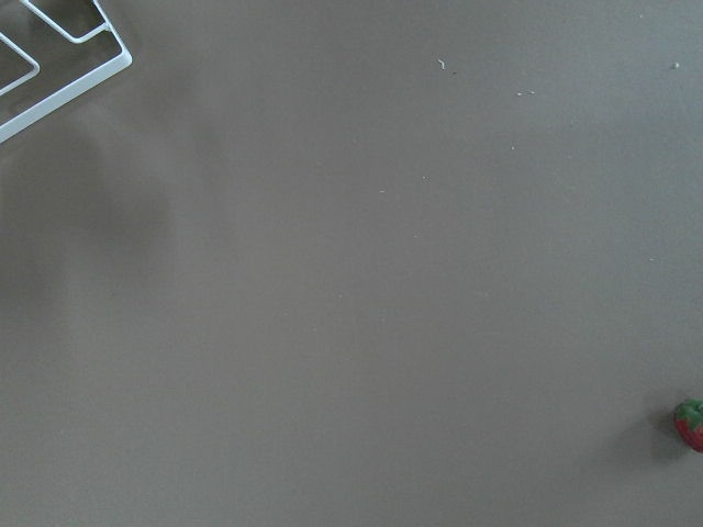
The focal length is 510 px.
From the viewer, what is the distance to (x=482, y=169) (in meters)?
0.37

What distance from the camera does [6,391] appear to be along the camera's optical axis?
347 mm

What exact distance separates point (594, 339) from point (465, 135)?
0.17 m

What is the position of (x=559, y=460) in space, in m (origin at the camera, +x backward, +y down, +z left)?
(-0.350, 0.133, -0.142)

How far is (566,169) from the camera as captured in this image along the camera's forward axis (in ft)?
1.21

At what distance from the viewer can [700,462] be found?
1.152 ft

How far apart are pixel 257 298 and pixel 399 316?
10.0 centimetres

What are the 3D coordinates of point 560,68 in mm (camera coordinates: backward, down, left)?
(-377, -146, -154)

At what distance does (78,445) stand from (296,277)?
18.5 centimetres

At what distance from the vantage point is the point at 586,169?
370mm

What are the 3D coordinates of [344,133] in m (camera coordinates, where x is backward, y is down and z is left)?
(-0.369, -0.096, 0.006)

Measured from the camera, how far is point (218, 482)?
0.34 m

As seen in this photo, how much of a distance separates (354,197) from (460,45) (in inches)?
5.47

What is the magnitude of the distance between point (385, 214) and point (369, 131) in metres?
0.06

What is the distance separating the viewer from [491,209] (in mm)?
366

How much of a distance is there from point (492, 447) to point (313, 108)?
270 mm

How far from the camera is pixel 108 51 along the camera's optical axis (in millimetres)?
368

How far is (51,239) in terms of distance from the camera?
1.174 feet
